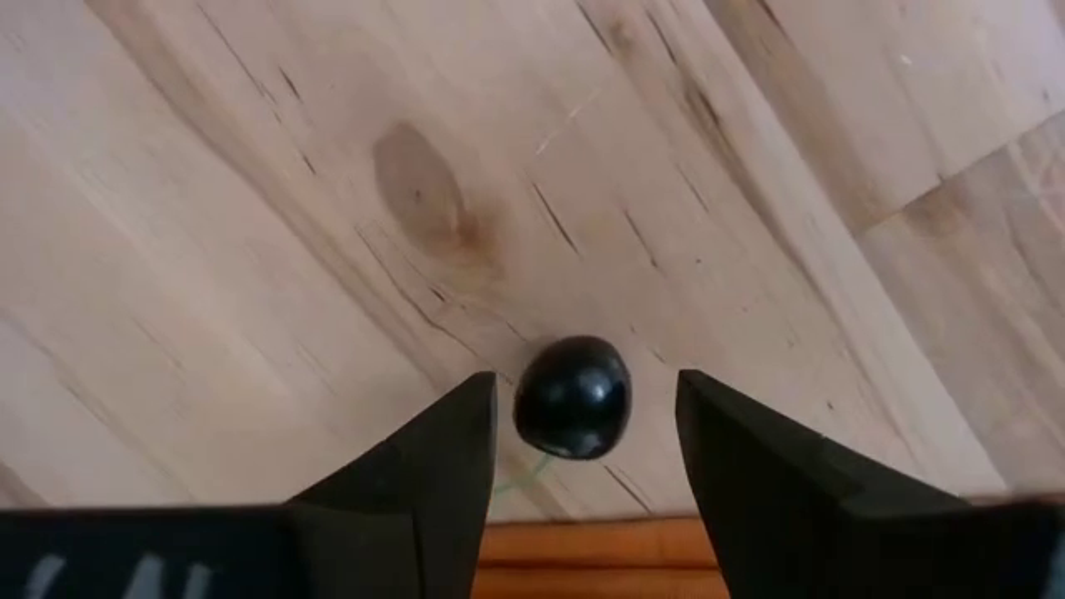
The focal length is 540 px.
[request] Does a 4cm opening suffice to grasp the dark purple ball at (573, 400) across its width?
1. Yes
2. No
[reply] 1.
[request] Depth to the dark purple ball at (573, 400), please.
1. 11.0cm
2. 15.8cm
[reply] 1.
